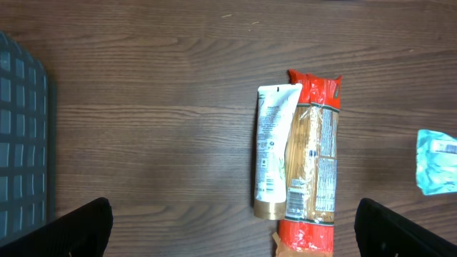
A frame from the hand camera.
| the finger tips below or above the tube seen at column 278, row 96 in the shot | Below |
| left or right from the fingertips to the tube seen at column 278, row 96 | Right |
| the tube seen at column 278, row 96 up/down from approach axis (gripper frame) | 45 mm down |
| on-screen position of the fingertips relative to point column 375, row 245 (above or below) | Above |
